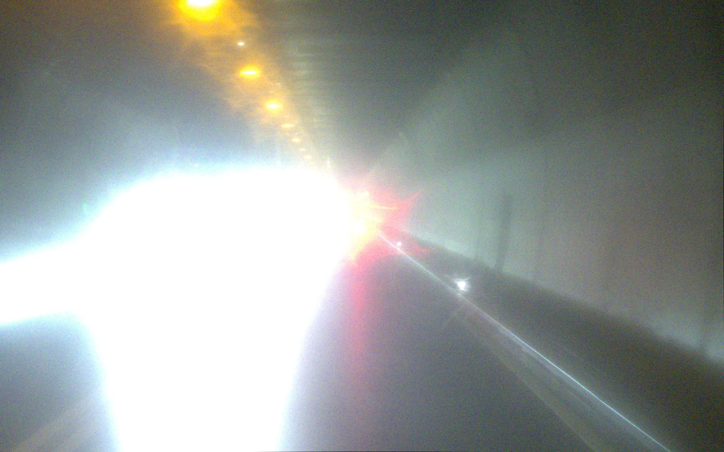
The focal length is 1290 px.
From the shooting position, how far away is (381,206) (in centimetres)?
2864

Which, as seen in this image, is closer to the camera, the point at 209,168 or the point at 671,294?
the point at 671,294

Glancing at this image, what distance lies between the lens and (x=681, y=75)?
41.9 feet

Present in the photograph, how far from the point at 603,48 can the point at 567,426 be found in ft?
27.3

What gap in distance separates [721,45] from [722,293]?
2187mm

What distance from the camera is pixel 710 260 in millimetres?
11496

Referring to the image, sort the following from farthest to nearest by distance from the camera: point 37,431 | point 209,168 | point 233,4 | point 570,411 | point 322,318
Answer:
point 209,168 > point 322,318 > point 233,4 > point 570,411 > point 37,431

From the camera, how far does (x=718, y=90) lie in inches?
459

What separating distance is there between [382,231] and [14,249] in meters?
7.92

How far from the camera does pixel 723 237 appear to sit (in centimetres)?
1114

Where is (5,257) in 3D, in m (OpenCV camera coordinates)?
(-7.47, 0.76, 27.22)

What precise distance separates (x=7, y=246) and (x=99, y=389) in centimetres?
1788

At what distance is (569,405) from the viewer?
1016 centimetres

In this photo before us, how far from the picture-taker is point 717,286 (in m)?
11.5

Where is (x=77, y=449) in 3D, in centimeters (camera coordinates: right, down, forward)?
(-177, 142, 809)

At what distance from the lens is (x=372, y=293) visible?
28620mm

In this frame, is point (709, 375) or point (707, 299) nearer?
point (709, 375)

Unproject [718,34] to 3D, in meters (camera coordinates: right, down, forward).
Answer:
(3.21, -1.66, 11.54)

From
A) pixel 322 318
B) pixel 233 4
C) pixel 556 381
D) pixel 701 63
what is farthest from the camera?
pixel 322 318

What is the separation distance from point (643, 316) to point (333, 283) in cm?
1496

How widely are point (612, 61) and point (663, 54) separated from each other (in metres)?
2.58

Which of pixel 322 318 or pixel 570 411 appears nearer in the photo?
pixel 570 411

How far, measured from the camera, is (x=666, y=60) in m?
13.4
